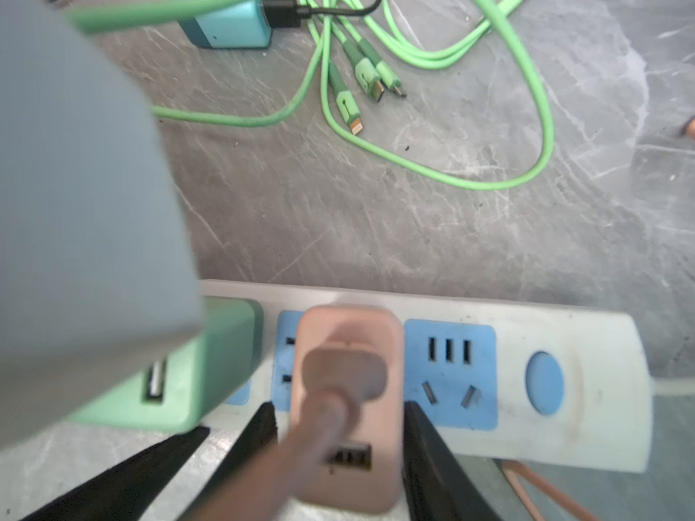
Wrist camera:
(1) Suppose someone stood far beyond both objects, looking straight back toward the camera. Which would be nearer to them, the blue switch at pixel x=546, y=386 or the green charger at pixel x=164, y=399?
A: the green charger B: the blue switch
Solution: B
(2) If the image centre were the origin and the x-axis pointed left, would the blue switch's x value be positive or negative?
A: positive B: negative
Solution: B
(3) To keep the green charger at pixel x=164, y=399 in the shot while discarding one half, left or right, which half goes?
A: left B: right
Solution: B
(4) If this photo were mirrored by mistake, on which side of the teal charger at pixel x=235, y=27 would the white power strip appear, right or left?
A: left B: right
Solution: A
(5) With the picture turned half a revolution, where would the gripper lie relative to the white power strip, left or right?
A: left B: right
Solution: B
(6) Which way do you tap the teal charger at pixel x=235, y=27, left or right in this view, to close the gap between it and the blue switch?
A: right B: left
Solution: A
